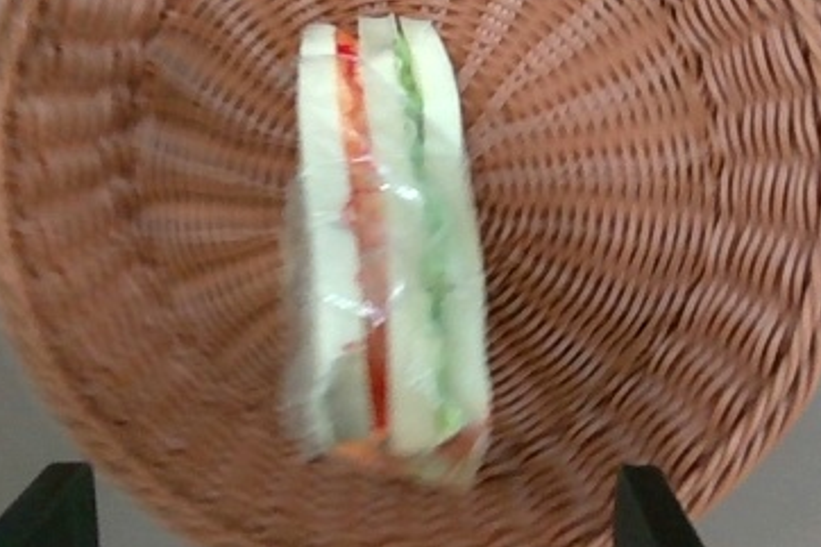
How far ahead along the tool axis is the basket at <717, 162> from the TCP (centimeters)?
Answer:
Around 15.8 cm forward.
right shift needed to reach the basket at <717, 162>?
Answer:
yes
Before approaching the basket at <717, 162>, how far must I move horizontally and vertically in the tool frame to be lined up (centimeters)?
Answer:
Move the gripper 11.6 cm right and 3.9 cm up.
